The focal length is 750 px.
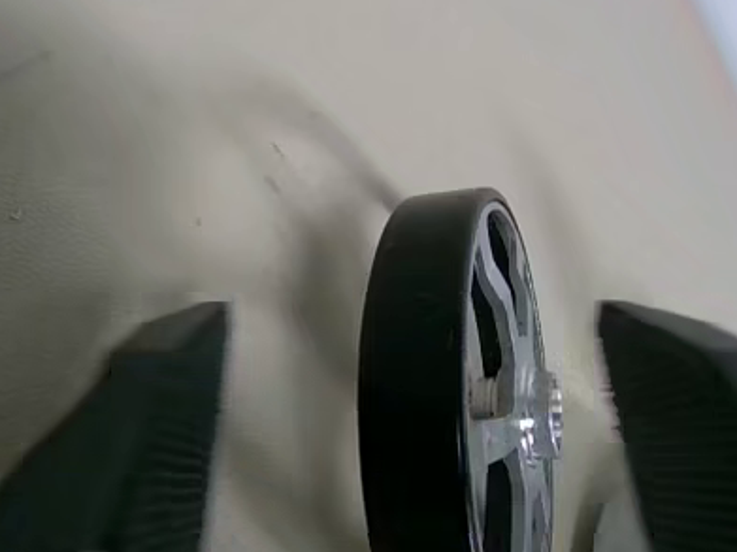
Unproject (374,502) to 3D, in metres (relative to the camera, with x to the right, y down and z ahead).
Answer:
(0.001, 0.032, 0.106)

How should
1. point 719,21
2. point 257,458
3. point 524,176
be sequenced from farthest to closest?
point 719,21 → point 524,176 → point 257,458

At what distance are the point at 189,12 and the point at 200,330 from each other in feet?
0.203

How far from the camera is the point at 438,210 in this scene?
0.128 meters

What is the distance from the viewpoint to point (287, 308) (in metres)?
0.133

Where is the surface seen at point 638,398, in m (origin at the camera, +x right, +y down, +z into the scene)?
(0.033, 0.015, 0.092)

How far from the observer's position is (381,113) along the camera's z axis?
173mm

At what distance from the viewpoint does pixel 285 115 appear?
144mm

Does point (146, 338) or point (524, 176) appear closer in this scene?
point (146, 338)

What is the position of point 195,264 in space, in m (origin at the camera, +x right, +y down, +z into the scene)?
(-0.027, -0.002, 0.117)

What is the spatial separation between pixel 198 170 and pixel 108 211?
2.1cm

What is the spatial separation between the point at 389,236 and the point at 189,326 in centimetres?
4.0

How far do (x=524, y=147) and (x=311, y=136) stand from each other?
112mm

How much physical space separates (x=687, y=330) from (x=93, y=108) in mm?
86

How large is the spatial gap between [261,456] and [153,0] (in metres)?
0.077

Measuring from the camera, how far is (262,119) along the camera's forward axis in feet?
0.454

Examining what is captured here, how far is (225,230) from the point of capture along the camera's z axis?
12.4 centimetres

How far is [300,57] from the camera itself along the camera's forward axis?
152 millimetres

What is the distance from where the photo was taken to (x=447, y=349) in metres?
0.105

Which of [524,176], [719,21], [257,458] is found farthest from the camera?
[719,21]

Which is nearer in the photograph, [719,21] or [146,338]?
[146,338]

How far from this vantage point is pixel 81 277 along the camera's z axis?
0.327 ft
